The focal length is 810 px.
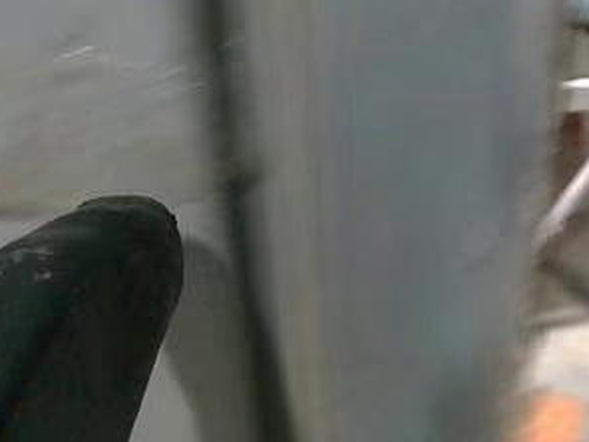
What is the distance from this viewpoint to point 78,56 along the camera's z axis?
103mm

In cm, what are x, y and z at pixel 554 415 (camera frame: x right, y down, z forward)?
(26.8, 20.1, 82.1)

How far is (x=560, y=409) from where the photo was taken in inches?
32.46

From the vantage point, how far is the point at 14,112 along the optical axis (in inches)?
3.91

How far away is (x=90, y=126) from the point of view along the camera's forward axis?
10.6 cm

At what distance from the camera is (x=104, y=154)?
0.11 metres

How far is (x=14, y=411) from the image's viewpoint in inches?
2.52

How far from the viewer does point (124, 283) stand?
3.37 inches

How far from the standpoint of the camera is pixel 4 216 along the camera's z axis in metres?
0.11

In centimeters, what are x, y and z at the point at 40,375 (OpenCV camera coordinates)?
(-2.0, 1.2, 6.7)

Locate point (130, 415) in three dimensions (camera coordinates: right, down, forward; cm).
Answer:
(-1.7, 2.1, 9.1)

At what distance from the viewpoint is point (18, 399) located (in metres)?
0.06
